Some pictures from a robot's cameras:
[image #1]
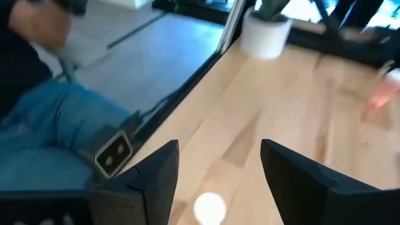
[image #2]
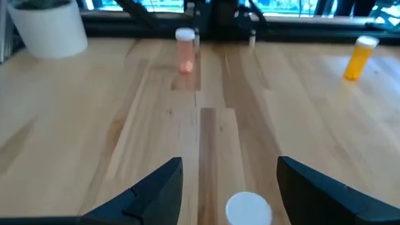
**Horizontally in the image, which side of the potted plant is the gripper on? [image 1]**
Left.

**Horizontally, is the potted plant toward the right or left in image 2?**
Left.

